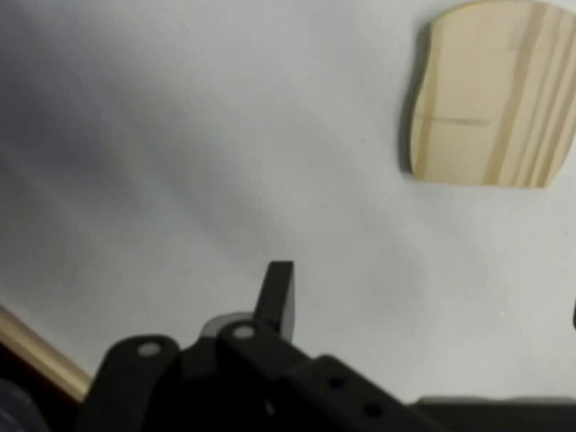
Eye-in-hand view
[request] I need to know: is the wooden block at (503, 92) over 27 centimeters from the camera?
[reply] no
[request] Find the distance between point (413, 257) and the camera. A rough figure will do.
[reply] 24 centimeters
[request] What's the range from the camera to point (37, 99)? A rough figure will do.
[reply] 21 centimeters
